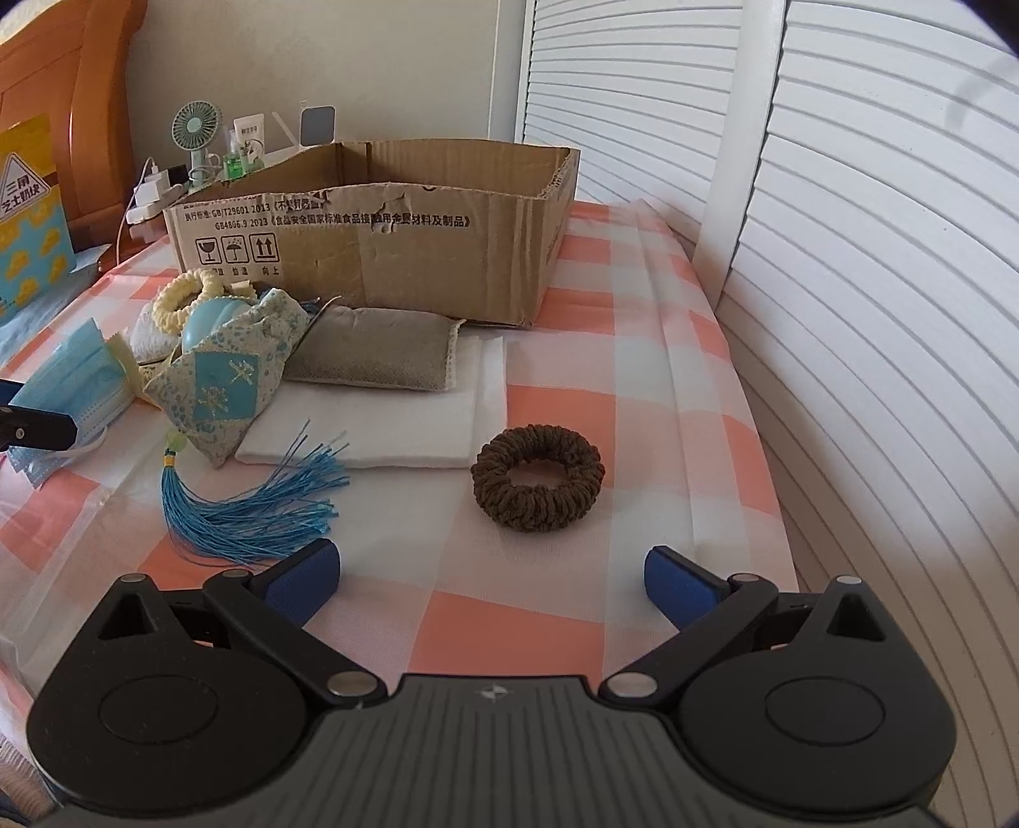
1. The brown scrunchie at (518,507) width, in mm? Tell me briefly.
The width of the brown scrunchie at (518,507) is 48mm.
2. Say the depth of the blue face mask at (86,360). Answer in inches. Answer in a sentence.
Along the camera's viewing axis, the blue face mask at (86,360) is 6.5in out.
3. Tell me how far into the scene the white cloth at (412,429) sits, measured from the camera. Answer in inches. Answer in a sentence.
The camera is separated from the white cloth at (412,429) by 7.7in.
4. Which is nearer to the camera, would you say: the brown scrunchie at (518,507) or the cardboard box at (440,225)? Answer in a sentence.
Between the brown scrunchie at (518,507) and the cardboard box at (440,225), the one more in the foreground is the brown scrunchie.
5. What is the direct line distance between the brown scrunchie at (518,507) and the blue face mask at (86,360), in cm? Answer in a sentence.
Measured in 3D, the distance from the brown scrunchie at (518,507) to the blue face mask at (86,360) is 21.3cm.
